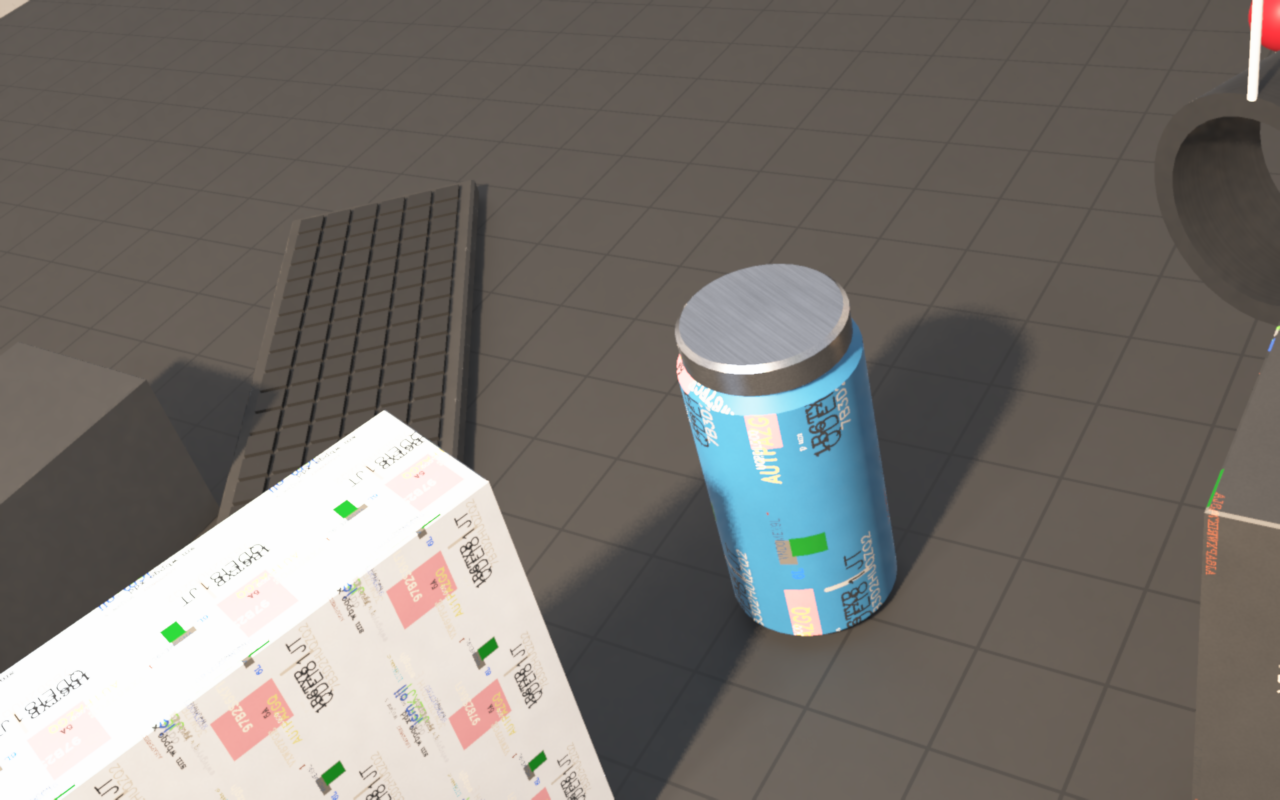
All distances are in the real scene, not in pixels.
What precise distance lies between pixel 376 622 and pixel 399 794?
6.9 centimetres

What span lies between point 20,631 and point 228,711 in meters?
0.331

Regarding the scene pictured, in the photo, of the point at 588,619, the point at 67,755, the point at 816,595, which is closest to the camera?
the point at 67,755

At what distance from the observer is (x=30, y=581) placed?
2.200 feet

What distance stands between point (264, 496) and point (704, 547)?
266 millimetres

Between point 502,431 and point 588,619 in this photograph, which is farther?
point 502,431

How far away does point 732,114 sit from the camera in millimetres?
974

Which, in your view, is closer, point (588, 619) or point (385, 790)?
point (385, 790)

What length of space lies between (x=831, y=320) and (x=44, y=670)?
0.951ft

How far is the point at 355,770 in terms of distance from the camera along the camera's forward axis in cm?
43.6

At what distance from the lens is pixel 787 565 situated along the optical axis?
1.882 feet

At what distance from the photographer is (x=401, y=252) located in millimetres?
896

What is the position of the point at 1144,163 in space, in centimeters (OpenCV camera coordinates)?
(29.3, -13.8, 82.1)

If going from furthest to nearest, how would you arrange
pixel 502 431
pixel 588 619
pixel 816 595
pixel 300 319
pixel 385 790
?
pixel 300 319
pixel 502 431
pixel 588 619
pixel 816 595
pixel 385 790

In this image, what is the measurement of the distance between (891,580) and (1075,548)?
0.269ft

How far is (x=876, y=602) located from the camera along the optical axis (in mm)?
601

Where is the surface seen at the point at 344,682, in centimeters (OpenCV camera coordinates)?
(-8.8, 8.4, 41.9)

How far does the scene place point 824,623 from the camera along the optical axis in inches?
23.41

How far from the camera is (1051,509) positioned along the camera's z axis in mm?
632

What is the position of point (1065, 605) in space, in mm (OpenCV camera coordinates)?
(178, 86, 590)

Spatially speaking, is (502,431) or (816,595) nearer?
(816,595)

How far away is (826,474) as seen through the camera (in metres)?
0.544

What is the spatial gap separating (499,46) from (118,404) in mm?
556
